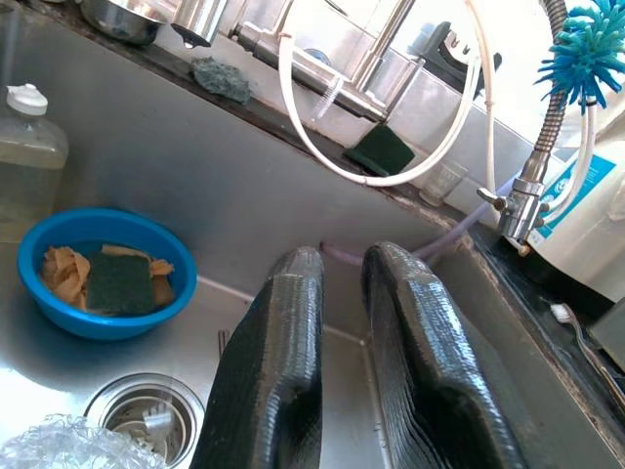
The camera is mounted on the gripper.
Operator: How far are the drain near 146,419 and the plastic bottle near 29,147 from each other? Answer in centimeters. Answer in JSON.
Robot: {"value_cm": 27.6}
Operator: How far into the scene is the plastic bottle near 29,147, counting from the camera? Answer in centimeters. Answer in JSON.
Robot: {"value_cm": 36.1}
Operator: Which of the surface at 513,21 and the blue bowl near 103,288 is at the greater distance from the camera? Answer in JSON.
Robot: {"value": "surface at 513,21"}
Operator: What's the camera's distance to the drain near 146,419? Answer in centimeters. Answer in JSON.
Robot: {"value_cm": 35.4}
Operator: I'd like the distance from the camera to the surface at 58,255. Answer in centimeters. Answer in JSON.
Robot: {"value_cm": 39.2}
